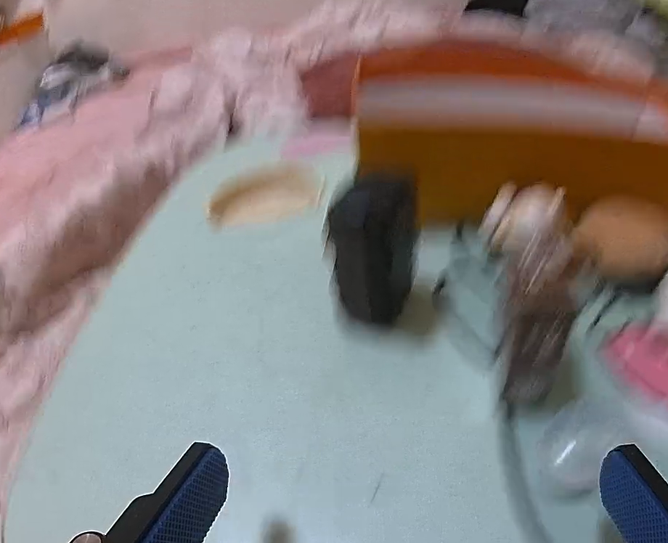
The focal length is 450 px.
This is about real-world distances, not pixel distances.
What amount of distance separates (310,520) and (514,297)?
0.310 feet

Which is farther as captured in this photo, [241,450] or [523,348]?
[241,450]

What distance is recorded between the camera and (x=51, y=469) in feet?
0.487

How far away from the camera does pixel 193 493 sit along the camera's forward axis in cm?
9.0

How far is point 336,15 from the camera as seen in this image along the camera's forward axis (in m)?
0.854

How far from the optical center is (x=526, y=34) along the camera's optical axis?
37.24 inches

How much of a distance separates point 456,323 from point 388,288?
37 millimetres

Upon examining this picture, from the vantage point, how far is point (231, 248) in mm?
249

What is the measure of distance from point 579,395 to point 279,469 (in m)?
0.116

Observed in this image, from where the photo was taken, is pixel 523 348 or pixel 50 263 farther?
pixel 50 263

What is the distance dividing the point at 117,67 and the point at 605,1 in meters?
1.411

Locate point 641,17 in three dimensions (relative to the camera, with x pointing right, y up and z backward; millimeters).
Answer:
(738, 694, -811)

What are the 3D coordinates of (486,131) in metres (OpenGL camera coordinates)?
(0.071, 0.069, -0.200)

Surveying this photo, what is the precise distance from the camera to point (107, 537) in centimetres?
6.8

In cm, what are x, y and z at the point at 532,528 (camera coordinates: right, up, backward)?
(6.0, -8.0, -11.2)

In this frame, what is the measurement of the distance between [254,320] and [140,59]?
55.33 inches

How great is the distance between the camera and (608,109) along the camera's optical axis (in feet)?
0.962

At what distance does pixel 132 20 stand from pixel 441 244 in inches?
57.05

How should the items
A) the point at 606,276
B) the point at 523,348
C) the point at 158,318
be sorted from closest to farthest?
the point at 523,348
the point at 606,276
the point at 158,318

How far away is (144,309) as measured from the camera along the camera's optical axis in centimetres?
21.9

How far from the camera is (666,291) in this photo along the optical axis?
165mm

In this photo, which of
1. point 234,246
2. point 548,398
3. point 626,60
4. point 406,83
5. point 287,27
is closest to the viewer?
point 548,398
